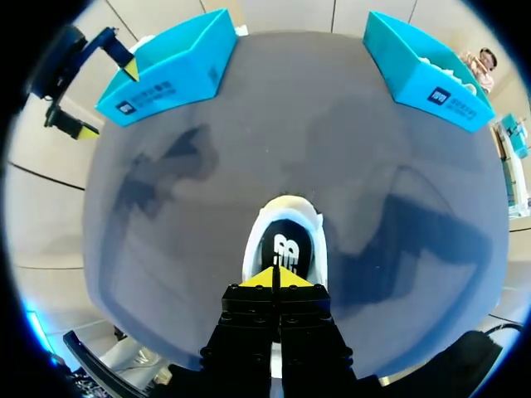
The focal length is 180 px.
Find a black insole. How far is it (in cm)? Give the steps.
Pixel: (286, 242)
Edges: (261, 242), (311, 252)
Apparent size = sqrt((311 - 261)**2 + (252 - 242)**2) = 51 px
Actual size ~ 5.3 cm
Distance = focal length * actual size / apparent size = 180 * 5.3 / 51 = 18.7 cm
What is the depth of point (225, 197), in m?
0.280
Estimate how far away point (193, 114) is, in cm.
31.8
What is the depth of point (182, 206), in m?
0.286
